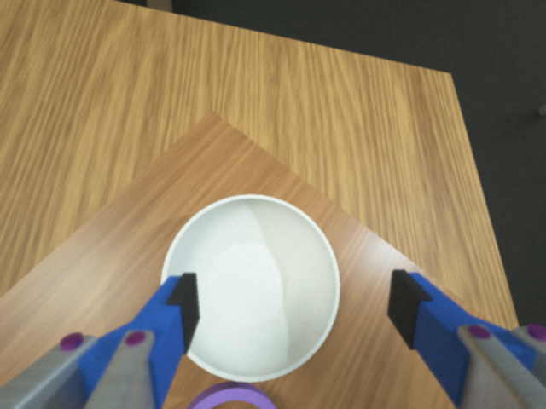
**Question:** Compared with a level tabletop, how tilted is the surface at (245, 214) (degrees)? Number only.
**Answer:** 50

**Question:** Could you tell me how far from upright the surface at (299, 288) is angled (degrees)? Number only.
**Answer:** 58

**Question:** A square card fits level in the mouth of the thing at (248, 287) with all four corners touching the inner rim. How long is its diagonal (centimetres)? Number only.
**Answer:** 14.4

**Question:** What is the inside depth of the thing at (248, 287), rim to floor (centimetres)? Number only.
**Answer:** 4.2

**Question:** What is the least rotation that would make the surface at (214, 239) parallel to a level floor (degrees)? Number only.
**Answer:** 36

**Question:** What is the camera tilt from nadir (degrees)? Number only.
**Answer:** 24

